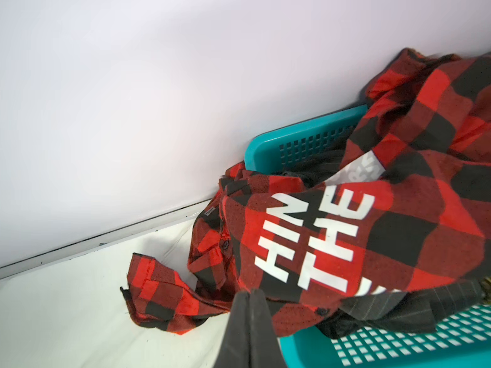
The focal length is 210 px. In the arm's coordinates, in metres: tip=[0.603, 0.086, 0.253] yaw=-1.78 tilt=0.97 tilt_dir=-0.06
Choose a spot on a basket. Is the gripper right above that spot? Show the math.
Basket: pixel (305, 137)
Spot straight below the gripper: (271, 302)
Gap right in the image ≈ 0.055 m
Gap up in the image ≈ 0.187 m
Image right, in the arm's axes = (cos(yaw), sin(yaw)) = (cos(-1.78), sin(-1.78)) = (-0.208, -0.978)
Image up, in the arm's axes = (-sin(yaw), cos(yaw)) = (0.978, -0.208)
Move = gap right × image right + gap up × image up = 0.055 × (-0.208, -0.978) + 0.187 × (0.978, -0.208) = (0.171, -0.093) m
Target = tip + move = (0.603, 0.086) + (0.171, -0.093) = (0.774, -0.007) m
Length of the move = √(0.171² + (-0.093)²) = 0.195 m
Lined up (within 0.02 m)? 0.195 ≥ 0.02, so no
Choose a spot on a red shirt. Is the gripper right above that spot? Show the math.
Red shirt: pixel (373, 227)
Spot straight below the gripper: (271, 302)
Gap right in the image ≈ 0.087 m
Gap up in the image ≈ 0.047 m
Image right, in the arm's axes = (cos(yaw), sin(yaw)) = (cos(-1.78), sin(-1.78)) = (-0.208, -0.978)
Image up, in the arm's axes = (-sin(yaw), cos(yaw)) = (0.978, -0.208)
Move = gap right × image right + gap up × image up = 0.087 × (-0.208, -0.978) + 0.047 × (0.978, -0.208) = (0.028, -0.095) m
Target = tip + move = (0.603, 0.086) + (0.028, -0.095) = (0.631, -0.009) m
Length of the move = √(0.028² + (-0.095)²) = 0.099 m
Lined up (within 0.02 m)? 0.099 ≥ 0.02, so no
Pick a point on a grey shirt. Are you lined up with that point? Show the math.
Grey shirt: pixel (389, 311)
Spot straight below the gripper: (271, 302)
Gap right in the image ≈ 0.110 m
Gap up in the image ≈ -0.009 m
Image right, in the arm's axes = (cos(yaw), sin(yaw)) = (cos(-1.78), sin(-1.78)) = (-0.208, -0.978)
Image up, in the arm's axes = (-sin(yaw), cos(yaw)) = (0.978, -0.208)
Move = gap right × image right + gap up × image up = 0.110 × (-0.208, -0.978) + (-0.009) × (0.978, -0.208) = (-0.032, -0.106) m
Target = tip + move = (0.603, 0.086) + (-0.032, -0.106) = (0.571, -0.020) m
Length of the move = √((-0.032)² + (-0.106)²) = 0.111 m
Lined up (within 0.02 m)? 0.111 ≥ 0.02, so no
